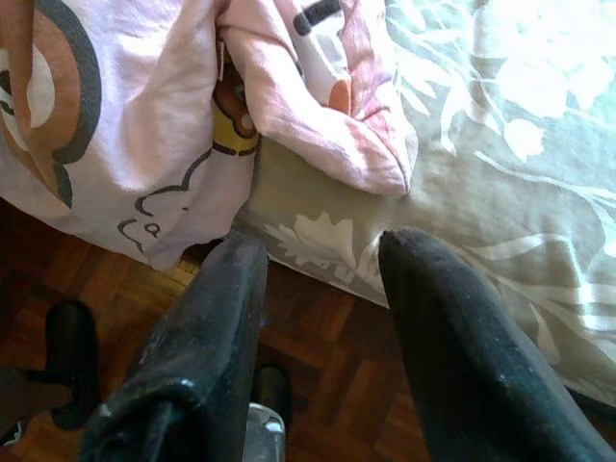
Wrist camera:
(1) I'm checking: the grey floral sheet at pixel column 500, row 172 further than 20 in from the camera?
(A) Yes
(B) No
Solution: (B)
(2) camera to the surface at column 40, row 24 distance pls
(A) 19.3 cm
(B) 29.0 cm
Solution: (A)
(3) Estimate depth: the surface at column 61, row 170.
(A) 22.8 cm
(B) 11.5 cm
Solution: (A)
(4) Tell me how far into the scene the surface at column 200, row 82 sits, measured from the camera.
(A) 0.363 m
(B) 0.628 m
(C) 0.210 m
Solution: (C)
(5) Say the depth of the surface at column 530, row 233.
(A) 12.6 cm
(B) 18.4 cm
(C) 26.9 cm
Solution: (C)
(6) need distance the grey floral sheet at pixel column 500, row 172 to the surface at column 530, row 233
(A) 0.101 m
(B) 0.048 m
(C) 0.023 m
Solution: (B)
